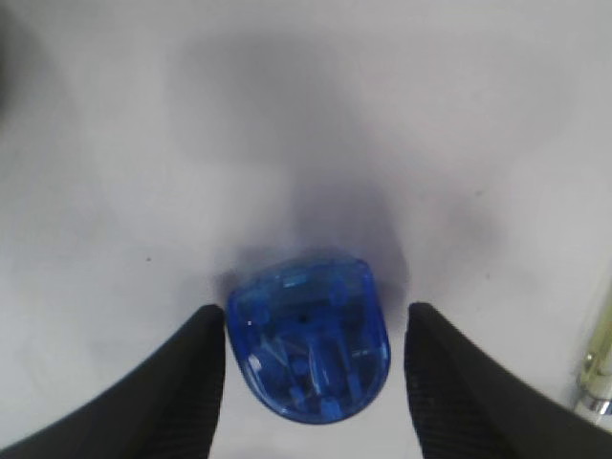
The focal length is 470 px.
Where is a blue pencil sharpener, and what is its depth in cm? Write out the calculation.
Location: (307, 330)
Endpoints: (290, 265), (329, 422)
Span in the image = √((329 - 290)² + (422 - 265)²) = 162 px
Actual span ≈ 4.0 cm
Distance = focal length × actual span / span in the image = 470 × 4.0 / 162 = 11.6 cm
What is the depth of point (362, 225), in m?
0.116
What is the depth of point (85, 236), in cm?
11.4
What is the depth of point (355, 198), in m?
0.113
